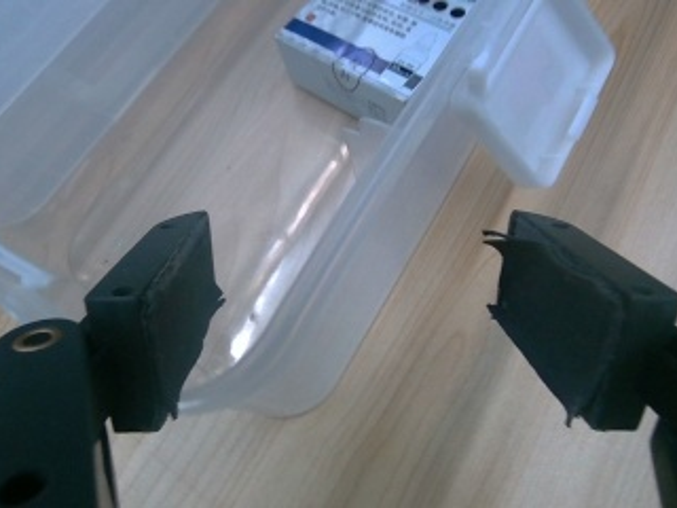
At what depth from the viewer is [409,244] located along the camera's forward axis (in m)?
0.22

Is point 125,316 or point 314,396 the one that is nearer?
point 125,316

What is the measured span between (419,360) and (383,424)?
3.1 centimetres

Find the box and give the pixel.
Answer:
(343, 286)

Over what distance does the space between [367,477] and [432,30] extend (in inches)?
8.11

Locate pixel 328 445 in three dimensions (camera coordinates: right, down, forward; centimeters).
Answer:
(-0.4, 8.1, 19.3)

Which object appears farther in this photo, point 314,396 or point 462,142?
point 462,142

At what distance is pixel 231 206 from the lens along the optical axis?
0.815 ft

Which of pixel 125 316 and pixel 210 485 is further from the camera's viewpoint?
pixel 210 485

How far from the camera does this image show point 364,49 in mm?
227

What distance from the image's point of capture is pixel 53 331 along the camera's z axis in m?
0.07

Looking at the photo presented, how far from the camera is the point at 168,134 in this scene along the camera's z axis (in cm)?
27.7

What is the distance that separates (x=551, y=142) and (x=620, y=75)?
0.12 m

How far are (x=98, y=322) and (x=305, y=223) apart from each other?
0.17 m

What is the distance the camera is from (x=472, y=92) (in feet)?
0.47

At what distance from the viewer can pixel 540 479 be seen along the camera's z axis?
177mm

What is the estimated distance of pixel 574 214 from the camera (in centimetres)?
21.5

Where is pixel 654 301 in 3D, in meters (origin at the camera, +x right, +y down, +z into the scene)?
(0.048, 0.007, 0.070)
